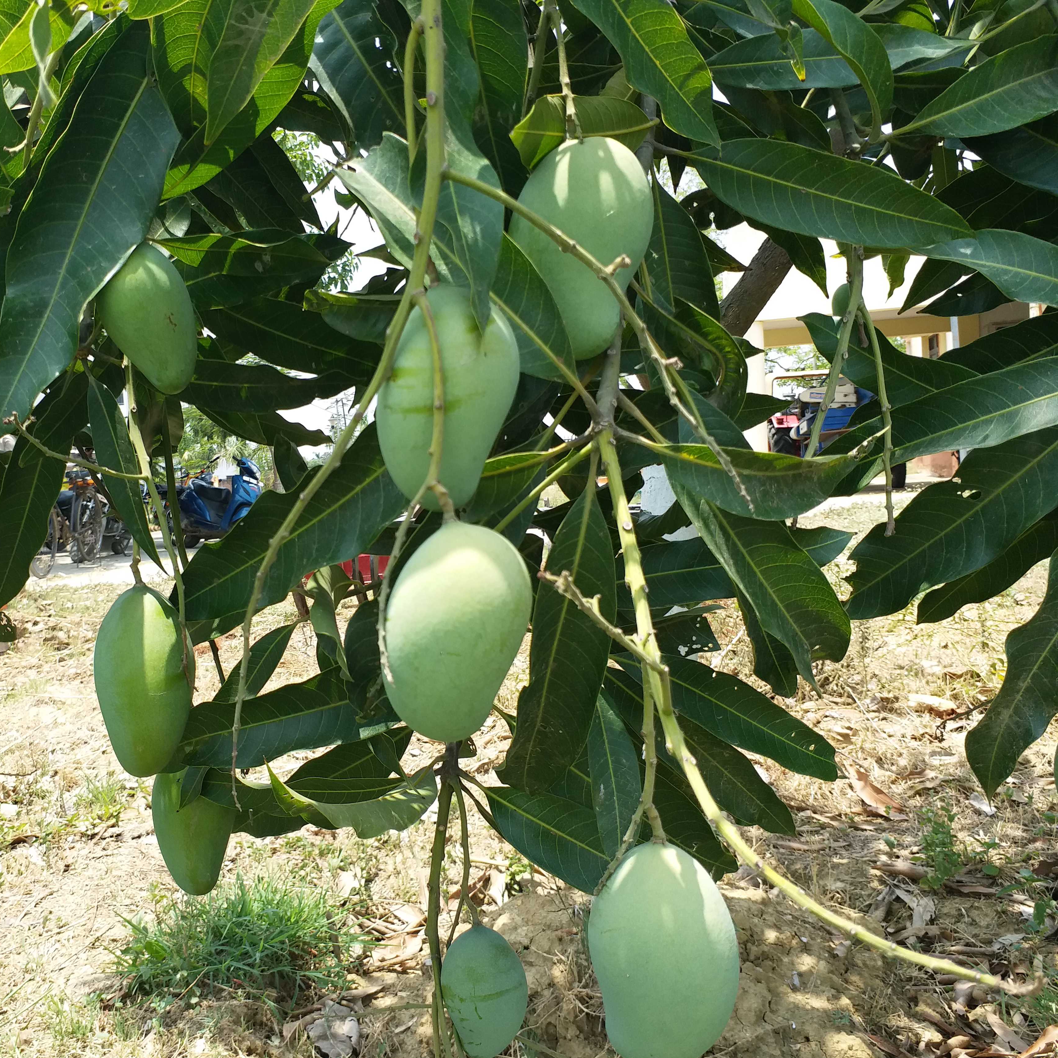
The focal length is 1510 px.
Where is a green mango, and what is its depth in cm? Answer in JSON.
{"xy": [465, 394], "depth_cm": 76.0}
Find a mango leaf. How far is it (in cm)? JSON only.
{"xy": [78, 228], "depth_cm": 85.0}
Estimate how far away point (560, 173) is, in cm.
82.4
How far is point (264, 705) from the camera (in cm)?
96.4
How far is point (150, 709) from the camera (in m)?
0.895
